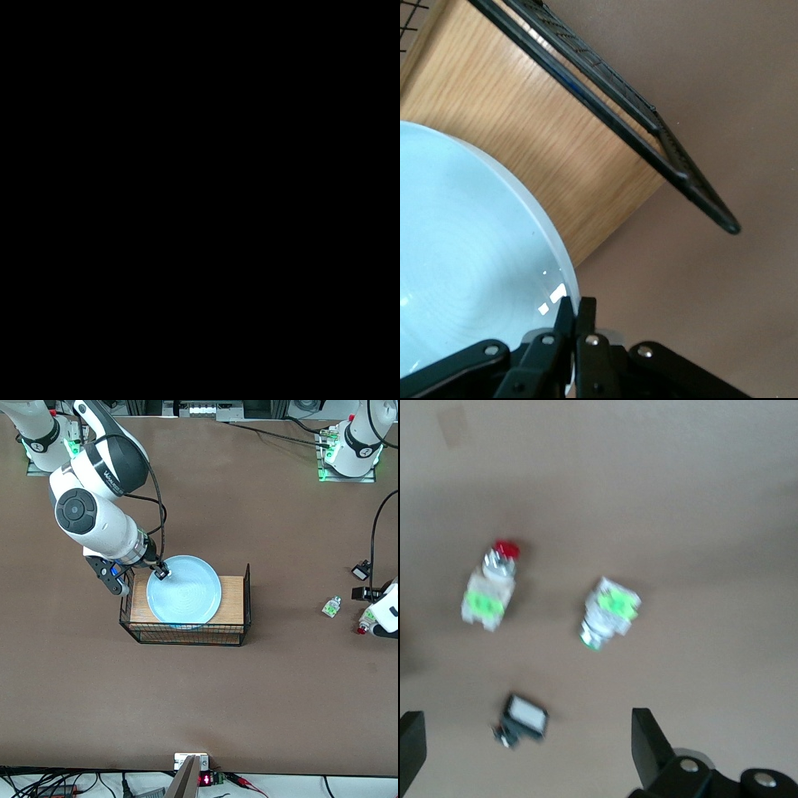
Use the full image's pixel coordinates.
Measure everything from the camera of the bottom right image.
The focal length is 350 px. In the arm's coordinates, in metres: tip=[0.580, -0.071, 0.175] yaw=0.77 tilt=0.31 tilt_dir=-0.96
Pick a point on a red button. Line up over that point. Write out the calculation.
Red button: at (491, 591)
Where the gripper would land: (551, 575)
Offset right in the image: about -0.052 m
Offset up in the image: about -0.004 m
Image right, in the arm's axes = (cos(yaw), sin(yaw)) = (cos(0.77), sin(0.77)) = (0.718, 0.696)
Image up, in the arm's axes = (-sin(yaw), cos(yaw)) = (-0.696, 0.718)
Move = offset right * image right + offset up * image up = -0.052 * (0.718, 0.696) + (-0.004) * (-0.696, 0.718) = (-0.035, -0.039) m
New position = tip + move = (0.580, -0.071) + (-0.035, -0.039) = (0.545, -0.110) m
Distance to move = sqrt((-0.035)^2 + (-0.039)^2) = 0.052 m
Lined up already (within 0.02 m)? 0.052 >= 0.02, so no
